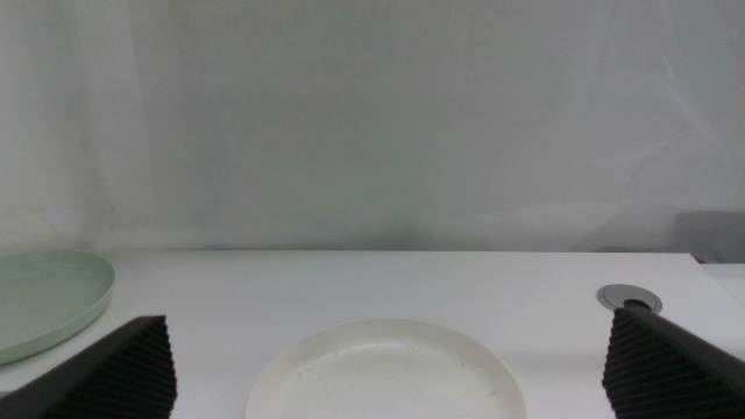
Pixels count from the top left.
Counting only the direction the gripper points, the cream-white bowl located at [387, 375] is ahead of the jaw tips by 23.1 cm.
